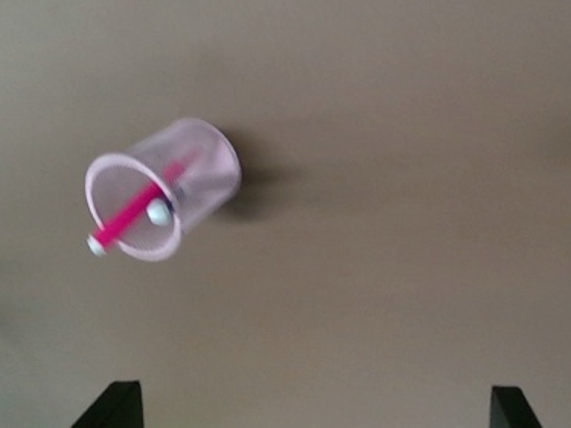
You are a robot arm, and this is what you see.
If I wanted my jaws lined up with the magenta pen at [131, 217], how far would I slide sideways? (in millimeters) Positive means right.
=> -172
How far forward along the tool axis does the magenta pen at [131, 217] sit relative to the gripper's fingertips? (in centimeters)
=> 31.4
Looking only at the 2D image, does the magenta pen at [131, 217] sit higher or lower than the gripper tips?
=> higher
